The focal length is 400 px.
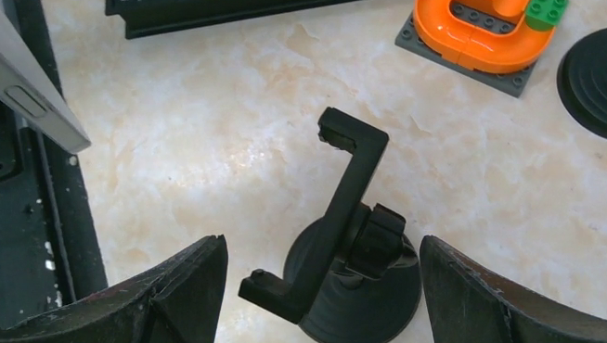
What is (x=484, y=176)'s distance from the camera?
1.117ft

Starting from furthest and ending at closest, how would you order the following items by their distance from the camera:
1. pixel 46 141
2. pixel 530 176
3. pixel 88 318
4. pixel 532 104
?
pixel 46 141
pixel 532 104
pixel 530 176
pixel 88 318

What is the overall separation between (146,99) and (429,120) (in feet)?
0.91

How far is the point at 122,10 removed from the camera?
407mm

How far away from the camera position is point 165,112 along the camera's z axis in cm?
40.4

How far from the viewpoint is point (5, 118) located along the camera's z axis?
414 millimetres

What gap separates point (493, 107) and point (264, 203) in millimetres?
226

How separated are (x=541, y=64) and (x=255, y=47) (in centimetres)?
27.9

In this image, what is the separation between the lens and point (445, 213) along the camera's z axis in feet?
1.10

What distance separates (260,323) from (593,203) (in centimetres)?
29.8

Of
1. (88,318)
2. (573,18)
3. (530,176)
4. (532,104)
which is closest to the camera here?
(88,318)

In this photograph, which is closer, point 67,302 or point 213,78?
point 67,302

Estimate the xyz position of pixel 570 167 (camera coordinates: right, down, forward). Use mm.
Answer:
(233, -4, 333)

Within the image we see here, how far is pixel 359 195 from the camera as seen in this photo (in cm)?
13.2

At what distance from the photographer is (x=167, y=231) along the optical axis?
36.3 centimetres

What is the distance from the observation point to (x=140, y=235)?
0.36 m

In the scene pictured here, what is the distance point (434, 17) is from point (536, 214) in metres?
0.20

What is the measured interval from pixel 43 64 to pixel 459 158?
43.7cm

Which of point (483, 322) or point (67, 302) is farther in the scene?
point (67, 302)

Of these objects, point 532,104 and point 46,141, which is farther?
point 46,141

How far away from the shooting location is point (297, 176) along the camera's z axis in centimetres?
36.4

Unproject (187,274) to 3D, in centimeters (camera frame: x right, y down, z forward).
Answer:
(-3.1, 2.8, 10.8)

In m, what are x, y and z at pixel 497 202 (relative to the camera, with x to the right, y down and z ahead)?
(0.167, 0.027, 0.332)
